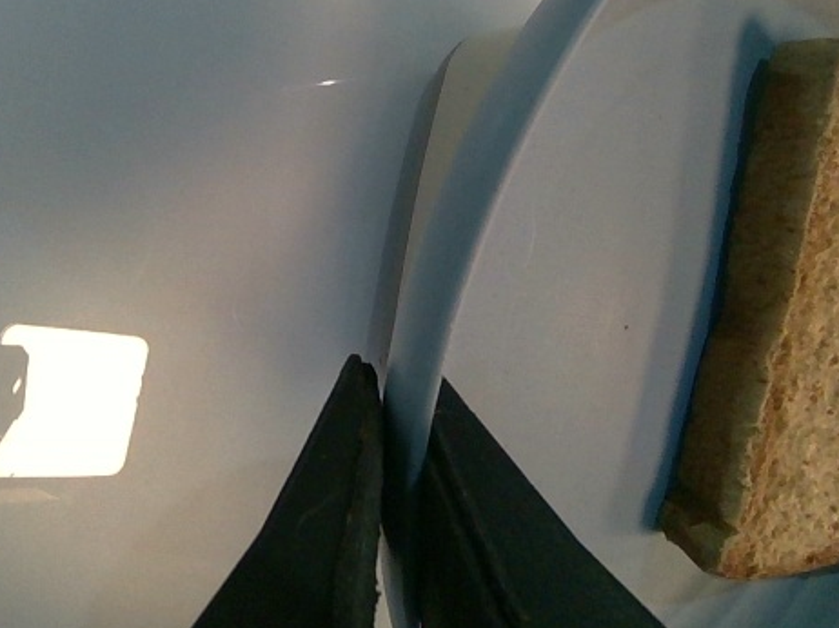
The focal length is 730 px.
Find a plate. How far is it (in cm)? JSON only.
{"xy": [554, 296], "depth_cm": 12.6}
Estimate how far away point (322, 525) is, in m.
0.069
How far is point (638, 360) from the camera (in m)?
0.146
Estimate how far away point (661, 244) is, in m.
0.141
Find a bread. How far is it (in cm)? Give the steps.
Location: (789, 478)
Endpoints: (781, 46), (781, 574)
Span in pixels = 574 - 46 = 528 px
Actual span: about 11.5 cm
Distance = focal length * actual span / span in pixels = 730 * 11.5 / 528 = 15.9 cm
